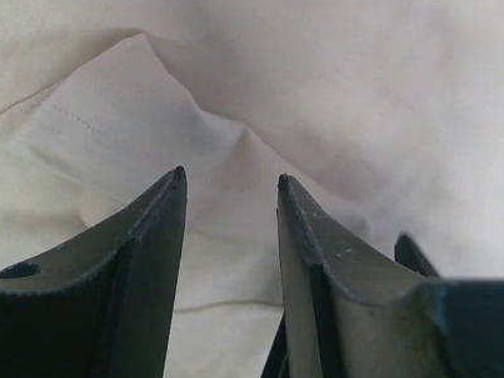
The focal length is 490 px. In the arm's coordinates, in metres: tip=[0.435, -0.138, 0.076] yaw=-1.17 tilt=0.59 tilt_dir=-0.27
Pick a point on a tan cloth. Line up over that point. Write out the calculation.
Tan cloth: pixel (337, 4)
Going straight down, the gripper lands at: (179, 108)
Offset right in the image ~ 0.070 m
Offset up in the image ~ 0.039 m
Image right, in the arm's axes = (cos(yaw), sin(yaw)) = (cos(-1.17), sin(-1.17)) = (0.390, -0.921)
Image up, in the arm's axes = (-sin(yaw), cos(yaw)) = (0.921, 0.390)
Move = offset right * image right + offset up * image up = 0.070 * (0.390, -0.921) + 0.039 * (0.921, 0.390) = (0.063, -0.049) m
Goal = tip + move = (0.435, -0.138) + (0.063, -0.049) = (0.498, -0.187) m
Distance to move = sqrt(0.063**2 + (-0.049)**2) = 0.080 m
Lined up already (within 0.02 m)? 0.080 >= 0.02, so no
